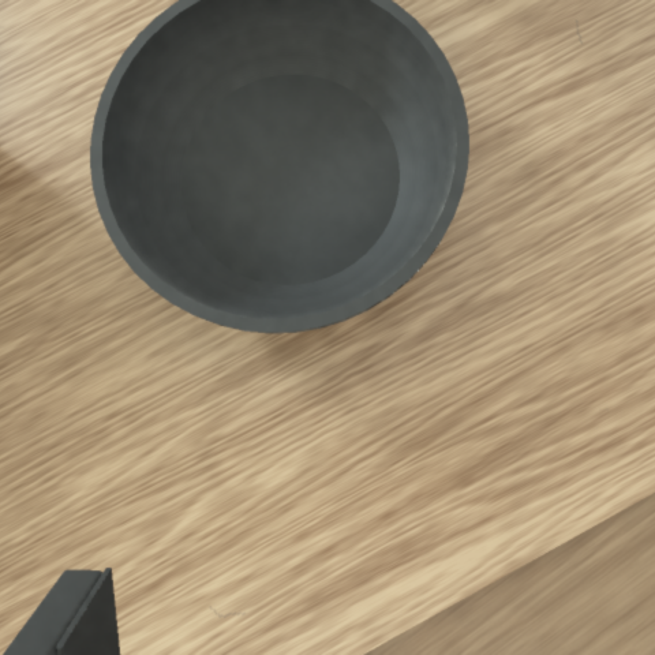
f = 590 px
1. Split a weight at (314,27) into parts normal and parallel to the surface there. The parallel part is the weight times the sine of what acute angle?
55°
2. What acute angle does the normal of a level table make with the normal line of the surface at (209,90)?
37°
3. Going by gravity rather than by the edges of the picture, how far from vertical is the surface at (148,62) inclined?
8°
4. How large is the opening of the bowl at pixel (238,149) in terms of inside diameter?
4 inches
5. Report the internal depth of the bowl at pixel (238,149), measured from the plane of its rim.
1 inch
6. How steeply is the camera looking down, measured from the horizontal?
81°
